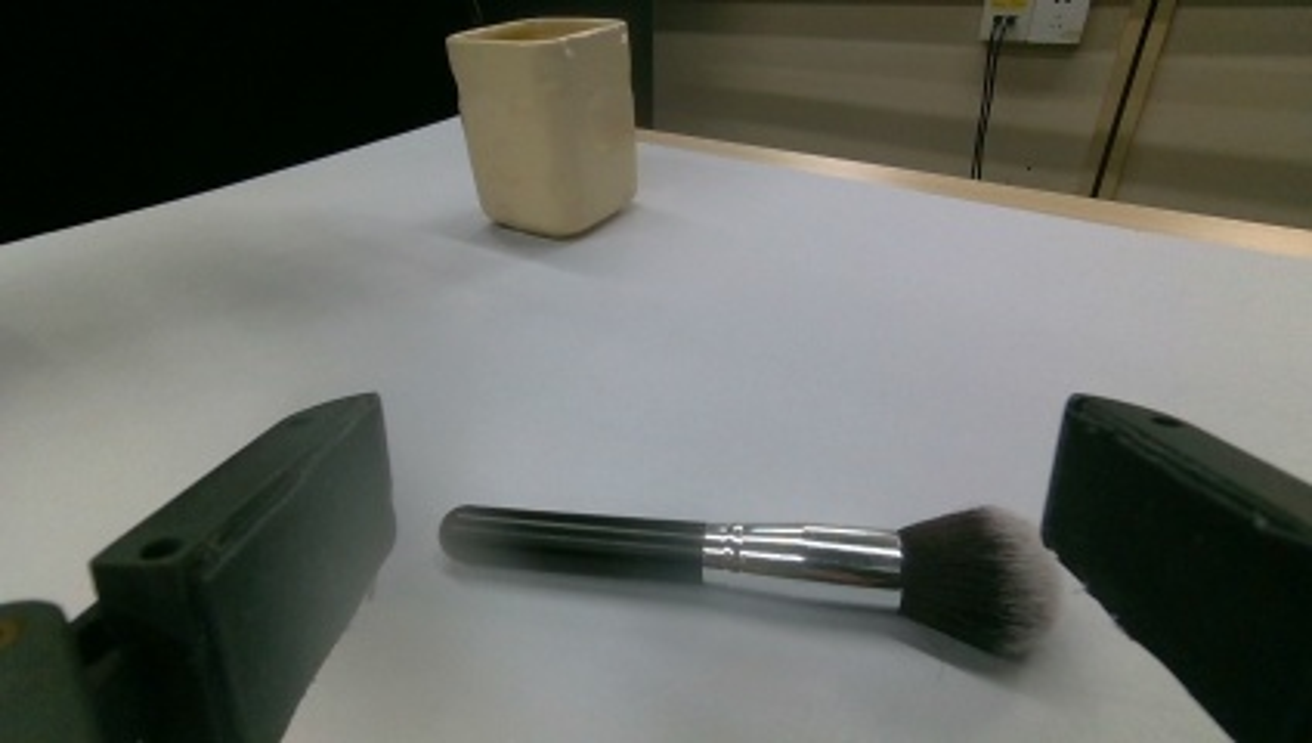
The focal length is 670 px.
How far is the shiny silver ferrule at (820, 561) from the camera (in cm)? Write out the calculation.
True size ~ 5.0 cm
Endpoints: (702, 551), (900, 569)
Size in the image = sqrt((900 - 702)**2 + (569 - 551)**2) = 199 px
Distance from the camera = focal length * true size / size in the image = 670 * 5.0 / 199 = 16.8 cm
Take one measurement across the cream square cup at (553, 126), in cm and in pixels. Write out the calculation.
True size ~ 9.6 cm
Endpoints: (469, 141), (634, 113)
Size in the image = sqrt((634 - 469)**2 + (141 - 113)**2) = 167 px
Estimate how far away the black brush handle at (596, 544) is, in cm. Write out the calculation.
True size ~ 7.6 cm
Endpoints: (440, 534), (699, 552)
Size in the image = sqrt((699 - 440)**2 + (552 - 534)**2) = 260 px
Distance from the camera = focal length * true size / size in the image = 670 * 7.6 / 260 = 19.6 cm
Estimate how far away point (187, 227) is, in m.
0.463
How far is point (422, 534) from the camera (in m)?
0.212
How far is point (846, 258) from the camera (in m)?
0.353
